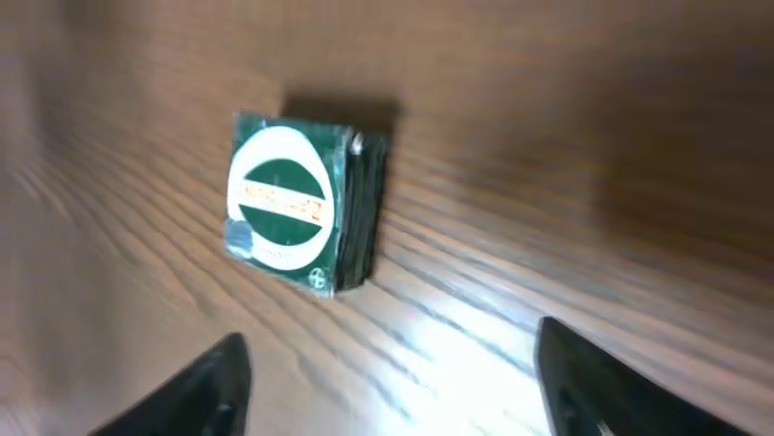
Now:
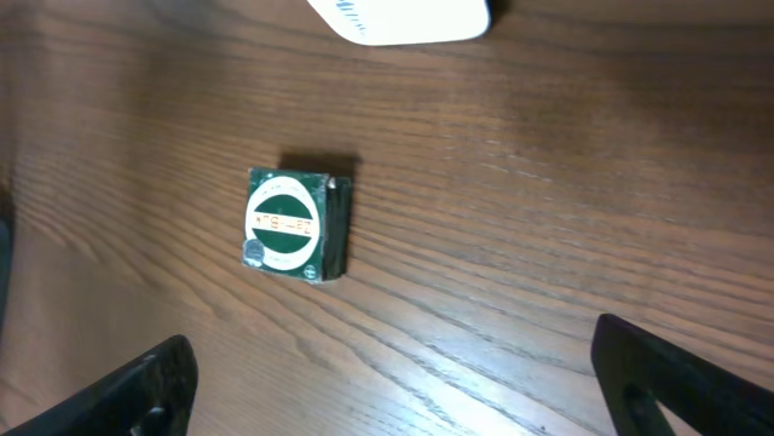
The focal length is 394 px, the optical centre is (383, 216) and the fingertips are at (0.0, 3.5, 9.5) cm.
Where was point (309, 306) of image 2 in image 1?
[316, 316]
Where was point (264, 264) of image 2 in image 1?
[253, 257]
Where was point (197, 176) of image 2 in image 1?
[177, 121]
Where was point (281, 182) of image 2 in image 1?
[280, 138]
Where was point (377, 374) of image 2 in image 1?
[407, 424]
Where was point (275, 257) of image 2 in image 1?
[268, 249]
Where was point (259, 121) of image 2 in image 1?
[256, 40]
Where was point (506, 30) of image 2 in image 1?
out of view
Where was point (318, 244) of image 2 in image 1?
[331, 238]
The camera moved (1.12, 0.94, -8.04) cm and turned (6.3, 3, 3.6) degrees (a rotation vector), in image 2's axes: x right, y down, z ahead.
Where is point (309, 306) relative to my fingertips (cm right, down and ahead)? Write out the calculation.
Match in image 1: (316, 316)
Lens distortion: small
Without the rotation = (316, 316) rotated by (-6.3, -3, -3.6) degrees = (300, 370)
Shift in y = 370 - 306 = 64 px
Pixels from centre = 370 - 216 = 154 px
Depth = (focal length × move down - pixels from centre × move ahead) / shift = (394 × 0.94 - 154 × (-8.04)) / 64 = (370.36 - (-1238.16)) / 64 = 1608.52 / 64 = 25.1 cm
Right of the camera = (x - centre x) × depth / focal length = (309 - 383) × 25.1 / 394 = -4.7 cm
Down from the camera = (y - centre y) × depth / focal length = (306 - 216) × 25.1 / 394 = 5.7 cm
Offset = (right, down, depth) - fingertips = (-4.7, 5.7, 25.1) - (0.0, 3.5, 9.5) = (-4.7, 2.2, 15.6) cm
Would the fingertips close on that exact spot? no
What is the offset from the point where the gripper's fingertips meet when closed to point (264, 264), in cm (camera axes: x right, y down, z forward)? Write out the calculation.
Match in image 1: (253, 257)
Lens distortion: small
Without the rotation = (253, 257) rotated by (-6.3, -3, -3.6) degrees = (231, 312)
Shift in y = 312 - 264 = 48 px
Pixels from centre = 312 - 216 = 96 px
Depth = (focal length × move down - pixels from centre × move ahead) / shift = (394 × 0.94 - 96 × (-8.04)) / 48 = (370.36 - (-771.84)) / 48 = 1142.2 / 48 = 23.8 cm
Right of the camera = (x - centre x) × depth / focal length = (264 - 383) × 23.8 / 394 = -7.2 cm
Down from the camera = (y - centre y) × depth / focal length = (264 - 216) × 23.8 / 394 = 2.9 cm
Offset = (right, down, depth) - fingertips = (-7.2, 2.9, 23.8) - (0.0, 3.5, 9.5) = (-7.2, -0.6, 14.3) cm
Would the fingertips close on that exact spot? no
